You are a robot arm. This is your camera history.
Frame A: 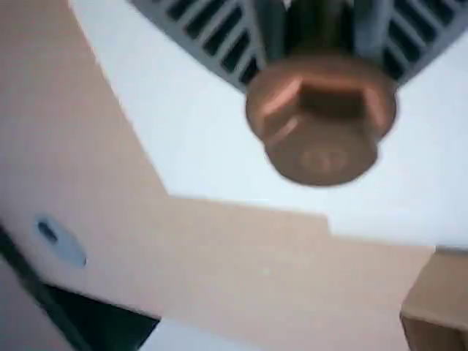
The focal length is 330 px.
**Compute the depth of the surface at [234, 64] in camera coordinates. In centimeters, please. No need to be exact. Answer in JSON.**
{"answer_cm": 9}

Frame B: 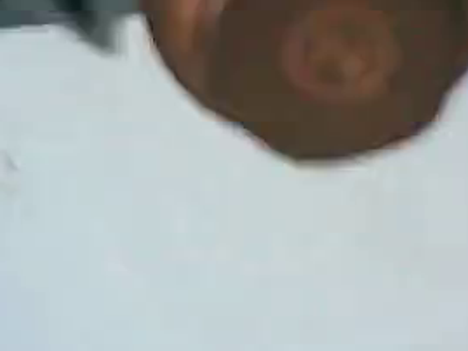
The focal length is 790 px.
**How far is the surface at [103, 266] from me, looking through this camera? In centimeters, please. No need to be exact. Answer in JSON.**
{"answer_cm": 25}

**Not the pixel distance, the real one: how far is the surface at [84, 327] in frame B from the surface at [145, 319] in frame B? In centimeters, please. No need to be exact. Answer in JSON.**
{"answer_cm": 2}

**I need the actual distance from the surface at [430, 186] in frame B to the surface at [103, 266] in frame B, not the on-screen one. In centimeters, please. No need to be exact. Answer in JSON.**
{"answer_cm": 15}

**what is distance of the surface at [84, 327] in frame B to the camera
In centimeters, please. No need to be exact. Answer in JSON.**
{"answer_cm": 24}

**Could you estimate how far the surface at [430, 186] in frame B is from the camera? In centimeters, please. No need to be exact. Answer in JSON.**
{"answer_cm": 34}

